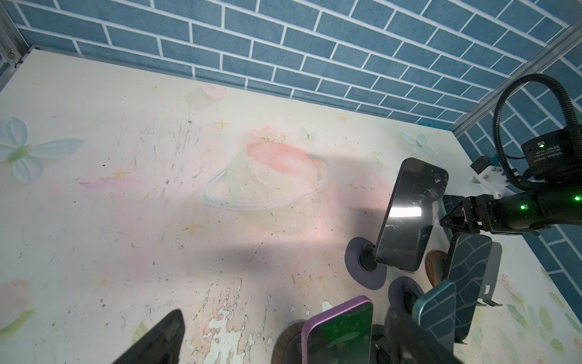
Does `assert z(the black phone at 423,180) <= z(the purple-cased phone at 360,300)` pass, with z the distance along the camera's optical axis? Answer: no
In a coordinate system for this image where y increases upward, would the black phone at 423,180 get a higher y value than the purple-cased phone at 360,300? Answer: yes
Moving the black phone at 423,180 away from the photo's centre by pulling: which side is the puller on, left or right? Answer: right
A hand reaching in from which edge of the photo is less likely to knock the black phone at 423,180, right or left? Answer: left
Suppose the gripper picks items starting from the bottom of the frame and working up. Which of the purple-edged phone at 336,332 or the black phone at 423,180 does it pick first? Answer: the purple-edged phone
